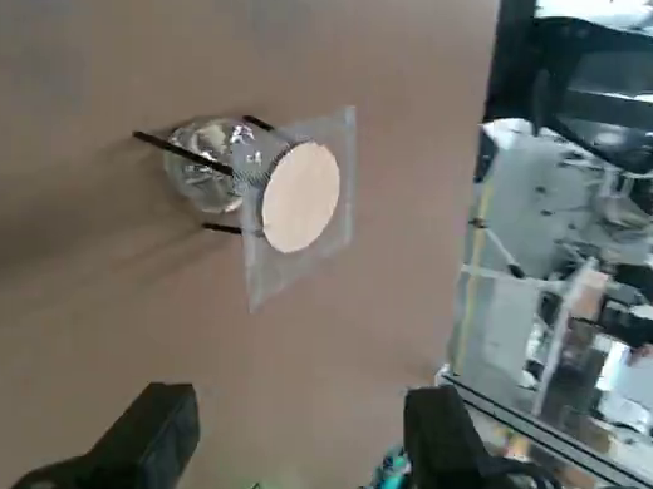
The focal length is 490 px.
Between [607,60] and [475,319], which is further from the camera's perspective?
[475,319]

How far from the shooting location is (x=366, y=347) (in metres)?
0.808

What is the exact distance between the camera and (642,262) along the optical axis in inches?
168.32

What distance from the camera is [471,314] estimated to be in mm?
3341

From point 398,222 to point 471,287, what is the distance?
8.847 feet

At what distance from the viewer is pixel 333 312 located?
0.692 meters

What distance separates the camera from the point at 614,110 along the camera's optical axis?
5.294 feet

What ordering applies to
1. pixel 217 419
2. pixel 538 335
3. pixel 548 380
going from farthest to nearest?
pixel 538 335 > pixel 548 380 > pixel 217 419

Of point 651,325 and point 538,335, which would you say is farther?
point 651,325

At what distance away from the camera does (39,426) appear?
1.309 feet

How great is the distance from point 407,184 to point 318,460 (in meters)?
0.477

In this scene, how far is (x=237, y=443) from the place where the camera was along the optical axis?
24.33 inches

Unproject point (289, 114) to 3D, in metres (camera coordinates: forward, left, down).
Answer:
(0.500, 0.038, -0.134)

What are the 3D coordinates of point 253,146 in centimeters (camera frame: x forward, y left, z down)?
(30.8, 4.6, -6.2)

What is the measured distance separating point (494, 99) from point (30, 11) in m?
1.525

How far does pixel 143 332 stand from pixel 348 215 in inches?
8.55

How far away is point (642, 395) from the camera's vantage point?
439.1 centimetres
